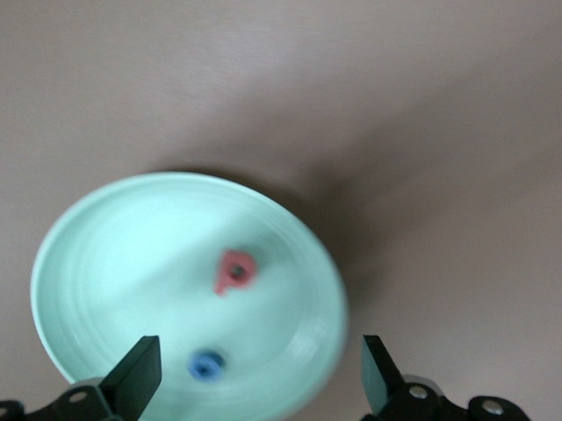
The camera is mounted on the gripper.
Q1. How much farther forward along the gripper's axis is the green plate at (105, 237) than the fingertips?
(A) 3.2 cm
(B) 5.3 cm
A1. (B)

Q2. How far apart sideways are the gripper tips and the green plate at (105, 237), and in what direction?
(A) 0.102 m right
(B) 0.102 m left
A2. (B)

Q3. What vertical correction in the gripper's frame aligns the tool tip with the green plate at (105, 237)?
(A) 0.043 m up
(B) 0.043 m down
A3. (A)

